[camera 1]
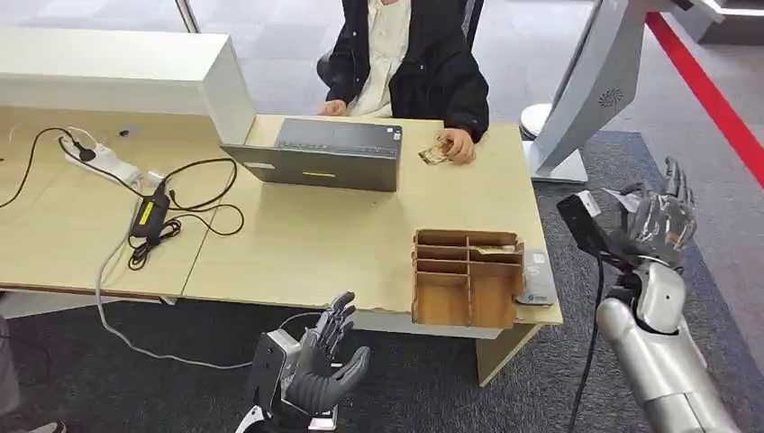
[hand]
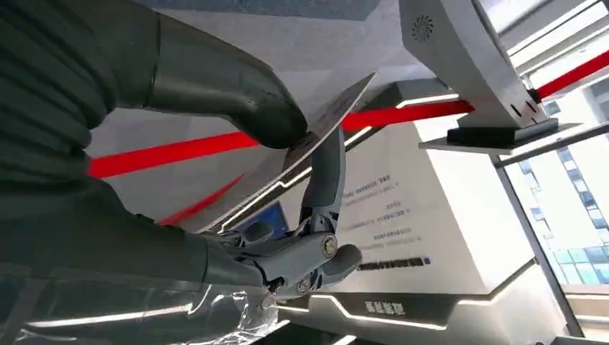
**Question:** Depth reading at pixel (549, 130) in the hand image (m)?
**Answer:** 1.025 meters

